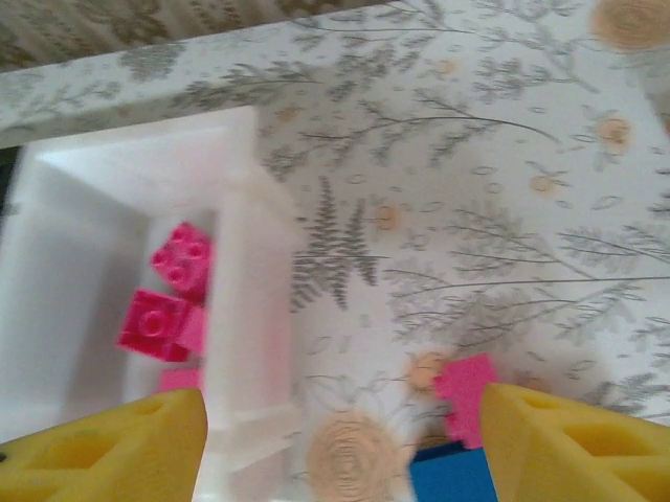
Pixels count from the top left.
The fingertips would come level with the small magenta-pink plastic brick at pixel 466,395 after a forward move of 5.3 centimeters.
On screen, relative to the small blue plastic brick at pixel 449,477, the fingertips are higher.
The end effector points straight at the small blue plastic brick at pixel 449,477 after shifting 4.0 centimeters right and 6.5 centimeters down.
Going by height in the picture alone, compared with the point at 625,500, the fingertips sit higher.
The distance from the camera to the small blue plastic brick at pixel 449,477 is 14.7 centimeters.
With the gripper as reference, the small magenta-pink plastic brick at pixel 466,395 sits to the right.
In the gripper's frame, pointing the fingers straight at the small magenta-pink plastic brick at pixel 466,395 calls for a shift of 5.0 centimeters right and 5.0 centimeters down.
